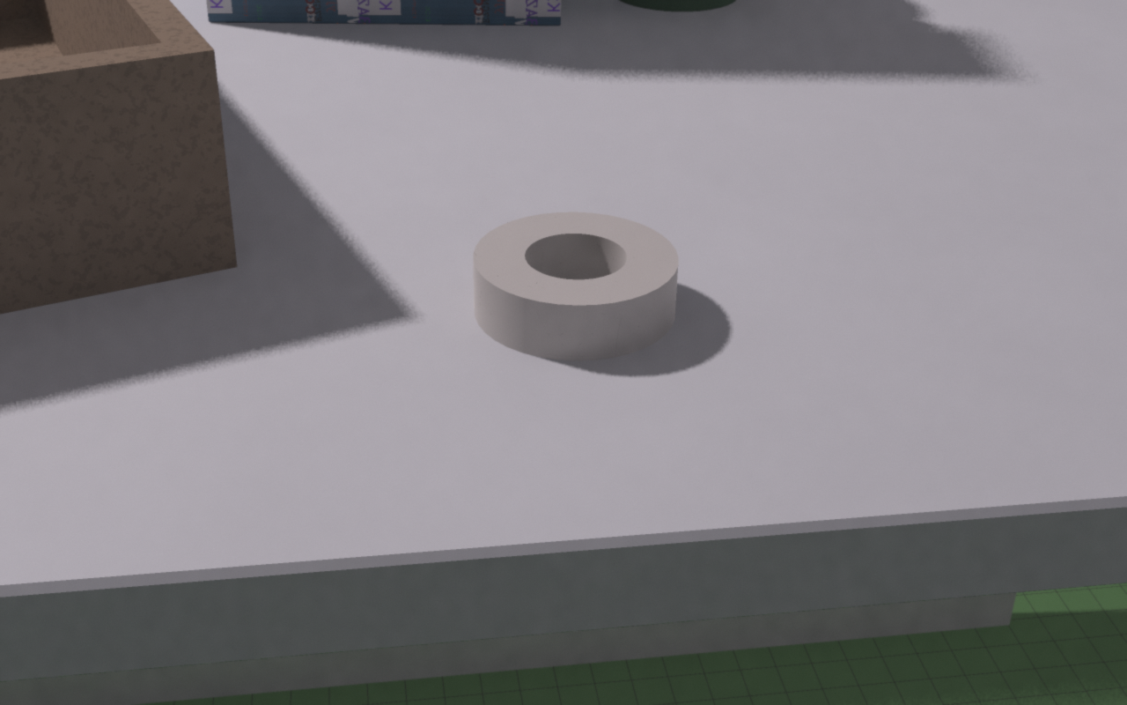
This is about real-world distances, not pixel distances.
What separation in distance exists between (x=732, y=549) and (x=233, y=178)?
0.886ft

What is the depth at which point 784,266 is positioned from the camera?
1.640 ft

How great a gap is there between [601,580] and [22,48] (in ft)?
1.419

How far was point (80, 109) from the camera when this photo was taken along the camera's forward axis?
1.456 ft

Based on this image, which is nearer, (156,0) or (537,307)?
(537,307)

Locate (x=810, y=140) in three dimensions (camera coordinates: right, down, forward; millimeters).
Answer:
(100, -85, 596)

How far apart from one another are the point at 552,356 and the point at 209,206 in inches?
4.95

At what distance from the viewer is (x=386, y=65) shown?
66.3 cm

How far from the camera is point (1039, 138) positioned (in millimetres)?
603

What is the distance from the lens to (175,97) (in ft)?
1.495

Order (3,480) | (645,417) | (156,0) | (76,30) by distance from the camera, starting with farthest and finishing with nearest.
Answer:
(76,30), (156,0), (645,417), (3,480)

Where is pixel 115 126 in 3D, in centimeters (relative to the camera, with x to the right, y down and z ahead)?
(-13.7, -6.9, 45.1)

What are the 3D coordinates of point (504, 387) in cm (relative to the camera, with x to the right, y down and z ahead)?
(-1.7, 1.0, 43.0)

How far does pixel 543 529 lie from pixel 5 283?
7.87 inches

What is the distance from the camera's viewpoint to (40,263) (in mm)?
461

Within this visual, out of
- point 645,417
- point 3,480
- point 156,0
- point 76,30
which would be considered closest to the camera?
point 3,480

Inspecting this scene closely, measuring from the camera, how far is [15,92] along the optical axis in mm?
433

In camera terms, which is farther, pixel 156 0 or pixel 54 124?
pixel 156 0

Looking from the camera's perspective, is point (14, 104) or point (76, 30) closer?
point (14, 104)

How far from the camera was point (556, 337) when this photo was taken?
0.440 m

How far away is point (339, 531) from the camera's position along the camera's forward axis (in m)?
0.370
